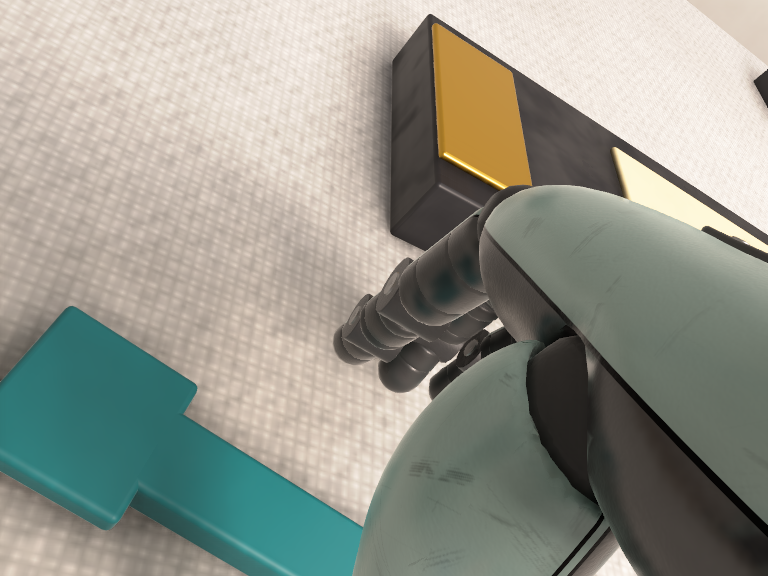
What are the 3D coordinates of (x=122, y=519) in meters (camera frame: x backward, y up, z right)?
(-0.179, -0.056, -0.063)

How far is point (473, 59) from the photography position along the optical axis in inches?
13.95

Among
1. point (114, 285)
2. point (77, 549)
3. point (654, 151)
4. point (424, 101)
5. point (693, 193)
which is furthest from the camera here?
point (654, 151)

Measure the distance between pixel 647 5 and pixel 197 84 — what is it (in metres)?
0.656

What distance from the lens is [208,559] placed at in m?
0.186

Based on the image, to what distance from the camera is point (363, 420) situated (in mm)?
240

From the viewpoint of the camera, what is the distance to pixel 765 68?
97.7 cm

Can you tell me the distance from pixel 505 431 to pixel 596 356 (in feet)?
0.045

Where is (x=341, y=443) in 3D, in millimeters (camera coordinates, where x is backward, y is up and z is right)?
(-230, -48, -13)

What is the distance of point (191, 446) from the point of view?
0.187 m

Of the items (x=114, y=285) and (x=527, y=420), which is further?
(x=114, y=285)

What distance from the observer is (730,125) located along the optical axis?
712 mm

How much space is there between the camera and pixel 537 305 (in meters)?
0.102

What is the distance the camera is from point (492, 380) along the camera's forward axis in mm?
92

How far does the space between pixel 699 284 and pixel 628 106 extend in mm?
531

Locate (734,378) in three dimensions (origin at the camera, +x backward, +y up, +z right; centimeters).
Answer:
(-6.8, -0.8, 3.2)

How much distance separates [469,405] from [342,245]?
0.195 m

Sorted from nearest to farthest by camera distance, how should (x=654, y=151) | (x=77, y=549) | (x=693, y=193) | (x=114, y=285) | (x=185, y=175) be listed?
1. (x=77, y=549)
2. (x=114, y=285)
3. (x=185, y=175)
4. (x=693, y=193)
5. (x=654, y=151)

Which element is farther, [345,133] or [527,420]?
[345,133]

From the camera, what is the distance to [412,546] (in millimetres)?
93

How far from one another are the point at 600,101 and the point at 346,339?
1.329ft

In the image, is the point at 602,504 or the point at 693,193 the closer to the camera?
the point at 602,504

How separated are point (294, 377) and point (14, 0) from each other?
0.163m
